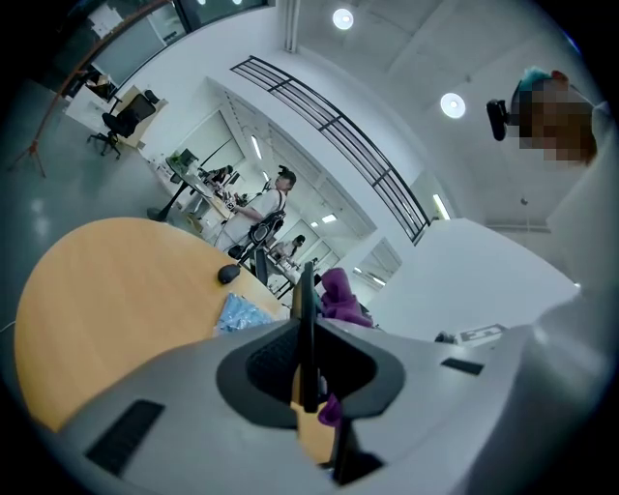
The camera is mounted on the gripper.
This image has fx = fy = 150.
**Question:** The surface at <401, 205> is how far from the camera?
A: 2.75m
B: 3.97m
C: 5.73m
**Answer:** A

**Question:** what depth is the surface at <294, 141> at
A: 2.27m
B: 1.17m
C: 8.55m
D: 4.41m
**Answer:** A

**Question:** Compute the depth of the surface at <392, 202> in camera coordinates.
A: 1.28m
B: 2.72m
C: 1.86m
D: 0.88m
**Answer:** B

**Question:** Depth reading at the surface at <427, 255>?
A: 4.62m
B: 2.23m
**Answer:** B

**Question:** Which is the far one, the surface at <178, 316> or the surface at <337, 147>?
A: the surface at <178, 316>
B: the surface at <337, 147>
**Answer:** B

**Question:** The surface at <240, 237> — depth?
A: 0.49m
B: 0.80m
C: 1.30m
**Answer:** C

